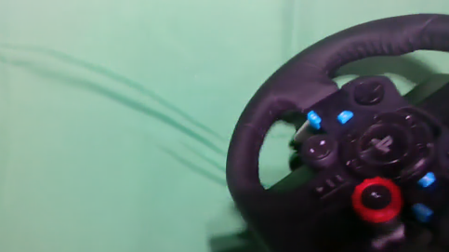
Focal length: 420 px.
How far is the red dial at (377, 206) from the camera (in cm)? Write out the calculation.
Actual size ≈ 3.7 cm
Edge pixels: (377, 177), (377, 223)
Apparent size = 223 - 177 = 46 px
Depth = focal length × actual size / apparent size = 420 × 3.7 / 46 = 33.8 cm
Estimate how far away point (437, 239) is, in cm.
29.3
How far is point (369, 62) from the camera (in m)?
0.496
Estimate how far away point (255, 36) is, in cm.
49.5
